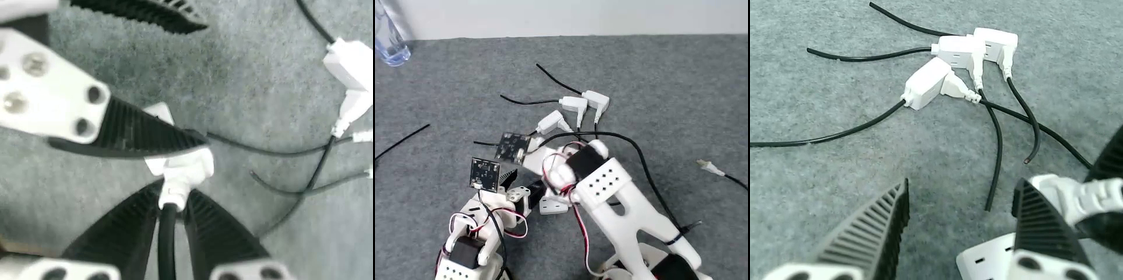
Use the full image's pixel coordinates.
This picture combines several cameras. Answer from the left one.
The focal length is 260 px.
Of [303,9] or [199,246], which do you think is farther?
[303,9]

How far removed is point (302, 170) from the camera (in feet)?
0.760

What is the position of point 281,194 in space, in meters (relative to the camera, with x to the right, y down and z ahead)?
(0.080, 0.048, 0.235)

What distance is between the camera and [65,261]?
7.2 centimetres

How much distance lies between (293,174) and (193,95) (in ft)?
0.371

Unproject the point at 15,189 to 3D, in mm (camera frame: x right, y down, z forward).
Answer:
(-137, 38, 205)

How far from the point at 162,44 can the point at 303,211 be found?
0.629ft

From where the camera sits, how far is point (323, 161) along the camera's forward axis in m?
0.224

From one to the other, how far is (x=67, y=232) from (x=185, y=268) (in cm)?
10.9

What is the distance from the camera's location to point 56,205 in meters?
0.213

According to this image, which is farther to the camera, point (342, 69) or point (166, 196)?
point (342, 69)

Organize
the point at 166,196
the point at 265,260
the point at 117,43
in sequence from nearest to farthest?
the point at 265,260, the point at 166,196, the point at 117,43

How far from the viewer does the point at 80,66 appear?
18.8 cm

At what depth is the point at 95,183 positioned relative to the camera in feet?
0.695

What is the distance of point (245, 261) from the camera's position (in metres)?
0.077

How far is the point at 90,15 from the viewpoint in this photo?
0.181 metres

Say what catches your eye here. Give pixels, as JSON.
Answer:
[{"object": "white two-prong plug", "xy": [186, 165]}, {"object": "black cord", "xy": [166, 233]}, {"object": "white outlet socket", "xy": [156, 114]}]

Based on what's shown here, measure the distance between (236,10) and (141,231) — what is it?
0.168 m
